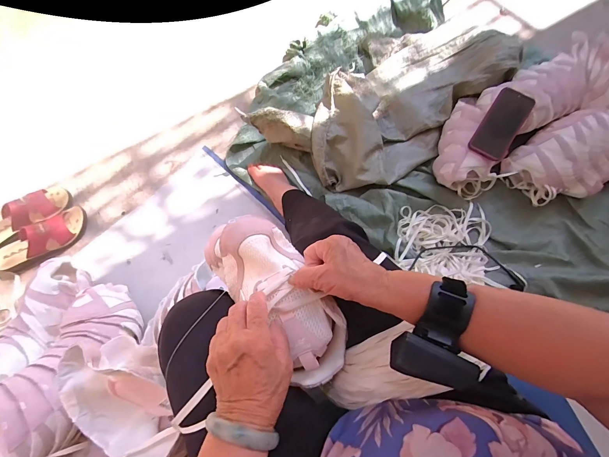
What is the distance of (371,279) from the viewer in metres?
0.295

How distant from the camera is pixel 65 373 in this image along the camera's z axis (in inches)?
15.92

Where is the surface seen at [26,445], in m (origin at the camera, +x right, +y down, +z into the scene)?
(-0.418, 0.327, 0.449)

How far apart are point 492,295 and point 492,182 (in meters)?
0.666

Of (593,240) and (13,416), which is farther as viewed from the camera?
(593,240)

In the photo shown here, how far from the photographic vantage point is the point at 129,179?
2.743 ft

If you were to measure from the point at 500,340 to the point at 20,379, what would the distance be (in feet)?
2.253

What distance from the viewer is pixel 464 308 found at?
10.17 inches

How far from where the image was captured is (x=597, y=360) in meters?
0.220

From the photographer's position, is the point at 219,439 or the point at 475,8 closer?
the point at 219,439

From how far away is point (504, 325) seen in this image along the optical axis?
24.8 centimetres

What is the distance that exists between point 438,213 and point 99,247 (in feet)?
2.920

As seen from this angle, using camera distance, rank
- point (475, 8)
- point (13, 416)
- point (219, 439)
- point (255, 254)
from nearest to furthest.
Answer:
1. point (219, 439)
2. point (255, 254)
3. point (13, 416)
4. point (475, 8)

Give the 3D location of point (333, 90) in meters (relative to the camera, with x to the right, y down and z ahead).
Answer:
(0.073, -0.349, 0.755)

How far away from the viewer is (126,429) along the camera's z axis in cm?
44.6

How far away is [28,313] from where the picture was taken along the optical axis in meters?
0.594

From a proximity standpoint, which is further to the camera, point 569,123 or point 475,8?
point 475,8

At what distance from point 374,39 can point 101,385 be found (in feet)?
3.586

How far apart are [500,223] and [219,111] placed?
2.848 ft

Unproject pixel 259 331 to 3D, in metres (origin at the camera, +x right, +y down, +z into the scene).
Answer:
(-0.043, 0.097, 0.283)

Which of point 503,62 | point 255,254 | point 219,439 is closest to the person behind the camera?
point 219,439

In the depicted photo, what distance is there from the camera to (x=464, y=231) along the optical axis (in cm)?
78.6

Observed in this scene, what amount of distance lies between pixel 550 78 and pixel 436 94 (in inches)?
10.16
